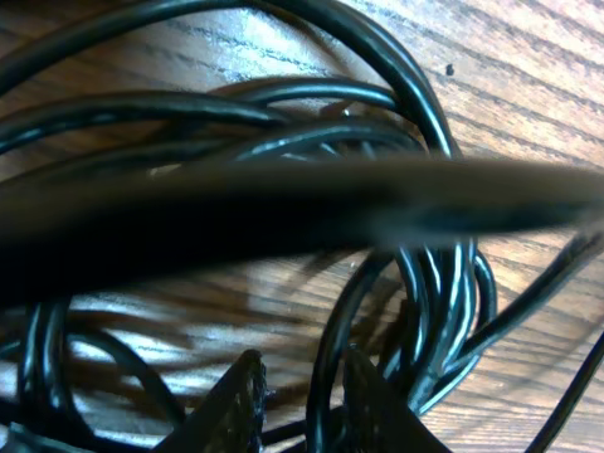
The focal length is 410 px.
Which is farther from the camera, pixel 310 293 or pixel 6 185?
pixel 310 293

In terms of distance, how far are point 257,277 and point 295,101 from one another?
44 millimetres

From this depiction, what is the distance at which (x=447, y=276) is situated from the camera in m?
0.108

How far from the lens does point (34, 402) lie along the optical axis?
0.092 metres

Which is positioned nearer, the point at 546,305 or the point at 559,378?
the point at 546,305

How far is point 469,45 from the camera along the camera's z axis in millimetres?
99

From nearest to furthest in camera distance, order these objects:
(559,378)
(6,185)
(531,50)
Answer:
(6,185), (531,50), (559,378)

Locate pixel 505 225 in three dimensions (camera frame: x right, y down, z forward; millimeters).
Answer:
(61, 0, 121)

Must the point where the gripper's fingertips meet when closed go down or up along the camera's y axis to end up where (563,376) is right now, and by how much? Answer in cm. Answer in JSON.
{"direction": "down", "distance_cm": 3.0}

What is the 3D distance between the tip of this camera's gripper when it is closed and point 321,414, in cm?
2.5

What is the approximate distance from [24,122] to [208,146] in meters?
0.032

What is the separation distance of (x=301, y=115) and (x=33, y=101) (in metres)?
0.052

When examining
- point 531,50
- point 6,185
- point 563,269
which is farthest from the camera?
point 563,269

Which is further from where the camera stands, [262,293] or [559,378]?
[559,378]

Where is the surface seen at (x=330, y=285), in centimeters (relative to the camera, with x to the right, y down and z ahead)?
(0.8, 1.6, 11.3)

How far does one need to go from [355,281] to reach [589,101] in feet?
0.287

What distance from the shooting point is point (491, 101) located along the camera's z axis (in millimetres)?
107

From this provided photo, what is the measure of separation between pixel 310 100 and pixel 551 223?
0.091 metres

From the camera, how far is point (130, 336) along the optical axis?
10.0 cm

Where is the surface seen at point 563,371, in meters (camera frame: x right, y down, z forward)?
(0.109, 0.061, 0.168)

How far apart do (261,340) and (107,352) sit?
0.038m

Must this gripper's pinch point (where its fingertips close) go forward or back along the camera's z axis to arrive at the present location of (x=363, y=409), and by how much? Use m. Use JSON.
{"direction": "back", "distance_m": 0.026}

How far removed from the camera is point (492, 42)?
101mm

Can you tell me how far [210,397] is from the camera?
2.74 inches

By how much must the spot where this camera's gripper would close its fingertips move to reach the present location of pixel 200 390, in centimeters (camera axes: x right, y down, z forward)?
(-2.8, 1.1, 1.7)

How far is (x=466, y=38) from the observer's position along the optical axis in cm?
9.8

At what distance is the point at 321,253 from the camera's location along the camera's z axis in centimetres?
10.6
